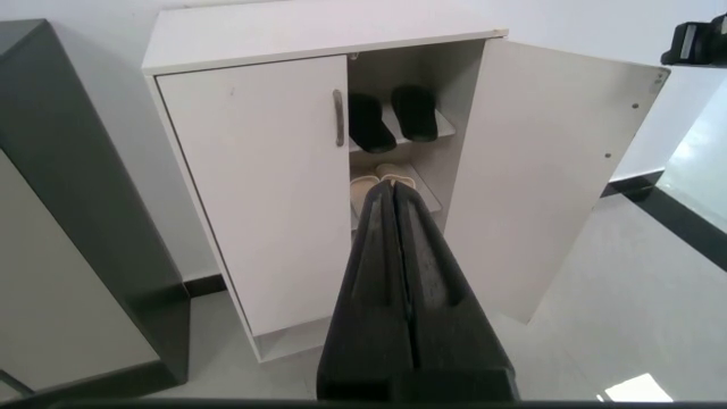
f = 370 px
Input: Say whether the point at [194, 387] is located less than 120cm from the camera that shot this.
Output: yes
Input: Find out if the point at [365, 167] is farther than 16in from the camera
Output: yes
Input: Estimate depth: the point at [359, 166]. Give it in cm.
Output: 88.2cm
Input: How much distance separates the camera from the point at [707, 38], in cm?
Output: 43.5cm
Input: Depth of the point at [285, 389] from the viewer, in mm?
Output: 801mm
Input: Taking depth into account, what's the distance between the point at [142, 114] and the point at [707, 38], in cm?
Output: 81.7cm
